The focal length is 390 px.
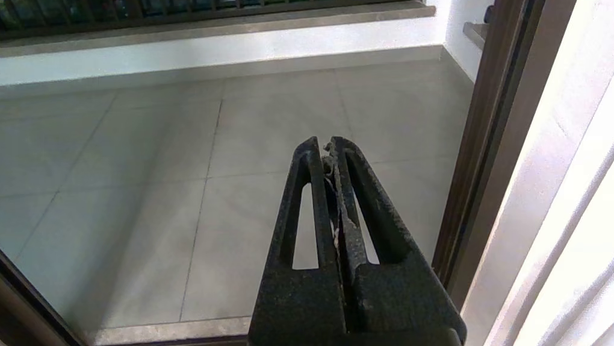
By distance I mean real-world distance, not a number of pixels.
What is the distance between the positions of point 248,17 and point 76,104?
3.440 ft

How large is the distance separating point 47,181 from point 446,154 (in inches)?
66.81

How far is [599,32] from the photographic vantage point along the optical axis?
41.8 cm

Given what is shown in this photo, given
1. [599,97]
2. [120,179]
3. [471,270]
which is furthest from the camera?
[120,179]

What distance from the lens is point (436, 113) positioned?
5.969 ft

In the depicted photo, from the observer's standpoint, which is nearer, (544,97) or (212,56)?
(544,97)

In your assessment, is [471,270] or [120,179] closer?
[471,270]

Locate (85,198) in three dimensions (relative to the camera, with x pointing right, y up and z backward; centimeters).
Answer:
(-89.2, -10.3, -153.6)

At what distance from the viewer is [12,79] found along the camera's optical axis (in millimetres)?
2195

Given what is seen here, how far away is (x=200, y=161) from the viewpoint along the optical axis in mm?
1655

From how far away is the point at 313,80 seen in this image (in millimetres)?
2053

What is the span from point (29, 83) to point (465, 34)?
2458mm

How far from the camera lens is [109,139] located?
1.803 meters

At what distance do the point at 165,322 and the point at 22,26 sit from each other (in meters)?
2.058

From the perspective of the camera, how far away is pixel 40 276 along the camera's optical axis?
1292 millimetres

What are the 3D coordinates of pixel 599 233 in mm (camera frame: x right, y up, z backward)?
(361, -74, -488)

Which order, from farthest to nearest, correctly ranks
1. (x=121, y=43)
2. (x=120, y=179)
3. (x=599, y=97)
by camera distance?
(x=121, y=43)
(x=120, y=179)
(x=599, y=97)

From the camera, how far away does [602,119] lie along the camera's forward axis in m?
0.440

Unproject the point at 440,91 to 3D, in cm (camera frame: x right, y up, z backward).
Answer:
(65.9, 40.6, -193.6)

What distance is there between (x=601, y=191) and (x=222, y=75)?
1.978 m

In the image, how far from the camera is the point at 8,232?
1436mm

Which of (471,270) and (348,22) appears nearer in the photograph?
(471,270)

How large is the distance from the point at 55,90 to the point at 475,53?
7.434ft
